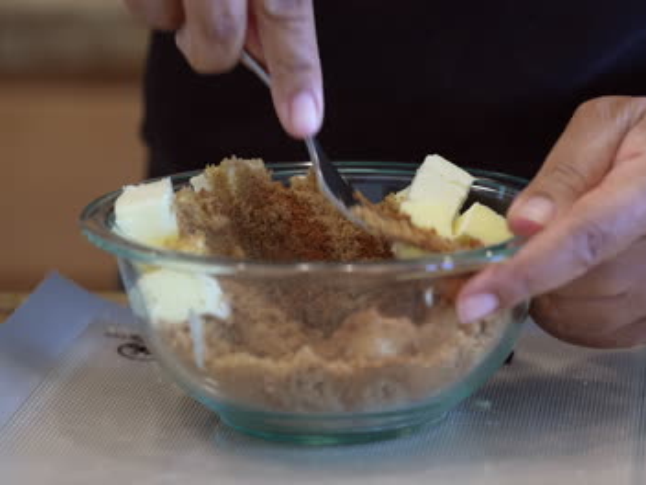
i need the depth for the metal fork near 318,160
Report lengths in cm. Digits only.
90.1
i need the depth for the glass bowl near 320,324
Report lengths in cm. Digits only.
82.9
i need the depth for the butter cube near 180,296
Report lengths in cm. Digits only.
83.0
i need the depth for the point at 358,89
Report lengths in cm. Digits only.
108.4
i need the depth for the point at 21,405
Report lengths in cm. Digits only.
91.0
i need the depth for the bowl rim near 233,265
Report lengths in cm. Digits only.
80.8
